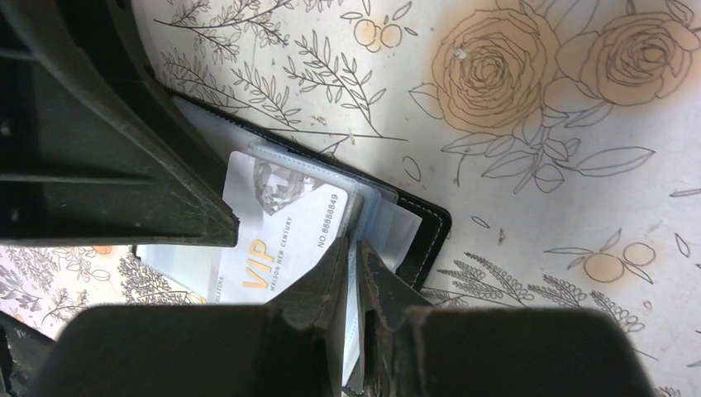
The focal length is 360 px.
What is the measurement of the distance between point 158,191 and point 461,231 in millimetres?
117

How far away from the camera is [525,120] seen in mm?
121

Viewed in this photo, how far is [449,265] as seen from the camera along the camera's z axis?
0.473 feet

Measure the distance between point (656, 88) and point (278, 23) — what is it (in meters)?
0.136

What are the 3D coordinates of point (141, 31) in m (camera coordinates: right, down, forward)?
(-0.107, -0.086, 0.179)

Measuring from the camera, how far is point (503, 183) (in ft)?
0.423

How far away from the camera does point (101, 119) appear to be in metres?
0.125

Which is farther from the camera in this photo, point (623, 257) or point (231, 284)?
point (231, 284)

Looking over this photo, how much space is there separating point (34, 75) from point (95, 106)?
23mm

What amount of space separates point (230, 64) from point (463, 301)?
146 millimetres

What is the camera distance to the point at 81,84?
4.55 inches

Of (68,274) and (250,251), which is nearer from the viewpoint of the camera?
(250,251)

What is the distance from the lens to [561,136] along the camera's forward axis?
11.8 cm

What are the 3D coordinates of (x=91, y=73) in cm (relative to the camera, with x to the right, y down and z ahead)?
(-8.9, -4.4, 11.9)

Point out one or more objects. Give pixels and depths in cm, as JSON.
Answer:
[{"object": "glossy silver card", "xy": [285, 231], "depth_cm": 15.9}]

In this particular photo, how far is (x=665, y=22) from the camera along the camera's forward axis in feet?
0.333

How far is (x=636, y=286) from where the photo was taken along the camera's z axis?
0.120m

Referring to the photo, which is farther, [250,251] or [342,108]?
[250,251]
